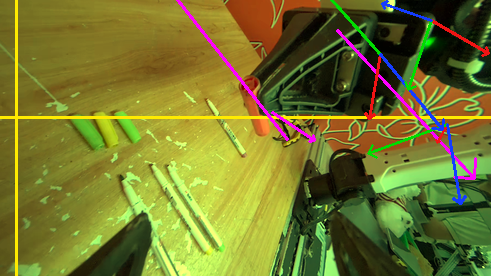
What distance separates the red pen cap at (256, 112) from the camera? 11.3 centimeters.
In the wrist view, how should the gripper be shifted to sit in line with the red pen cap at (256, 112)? 1.2 centimeters right; 3.9 centimeters up.
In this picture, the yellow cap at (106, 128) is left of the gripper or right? Left.
